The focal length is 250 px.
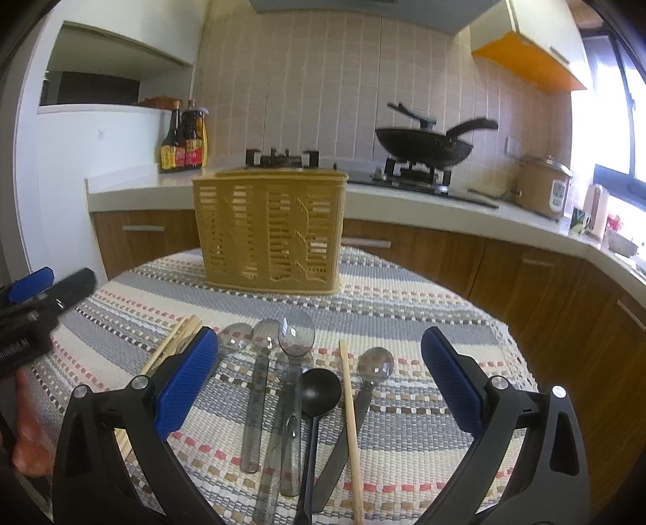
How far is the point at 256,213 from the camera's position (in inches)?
10.55

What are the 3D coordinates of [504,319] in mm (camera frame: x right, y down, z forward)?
(516, 159, 548)

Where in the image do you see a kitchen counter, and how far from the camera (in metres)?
(403, 198), 0.417 metres

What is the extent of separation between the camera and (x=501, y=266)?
48.1 cm

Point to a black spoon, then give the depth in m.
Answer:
[318, 394], 0.172 m

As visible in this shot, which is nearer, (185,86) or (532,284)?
(532,284)

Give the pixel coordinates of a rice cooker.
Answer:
[542,187]

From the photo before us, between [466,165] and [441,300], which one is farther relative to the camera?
[466,165]

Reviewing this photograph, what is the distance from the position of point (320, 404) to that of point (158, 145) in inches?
38.69

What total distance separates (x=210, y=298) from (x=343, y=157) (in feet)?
2.736

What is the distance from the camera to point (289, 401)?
0.575 ft

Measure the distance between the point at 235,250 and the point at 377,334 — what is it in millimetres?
193

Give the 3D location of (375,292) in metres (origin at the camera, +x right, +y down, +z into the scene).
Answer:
(0.072, 0.039, 0.326)

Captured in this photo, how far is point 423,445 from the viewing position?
13.8 centimetres

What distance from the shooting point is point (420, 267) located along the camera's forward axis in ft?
1.620

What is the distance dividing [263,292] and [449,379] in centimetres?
26.6

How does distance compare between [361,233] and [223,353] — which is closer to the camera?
[223,353]

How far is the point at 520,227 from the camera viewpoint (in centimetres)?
41.8

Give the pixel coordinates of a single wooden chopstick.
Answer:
(350, 420)

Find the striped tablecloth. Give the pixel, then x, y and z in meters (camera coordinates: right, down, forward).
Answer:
(424, 311), at (0.129, 0.061, 0.289)

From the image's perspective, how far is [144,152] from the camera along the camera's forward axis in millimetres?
640

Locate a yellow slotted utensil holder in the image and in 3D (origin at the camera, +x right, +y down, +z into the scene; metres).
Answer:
(270, 230), at (-0.058, -0.037, 0.277)

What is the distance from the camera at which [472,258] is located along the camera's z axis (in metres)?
0.479
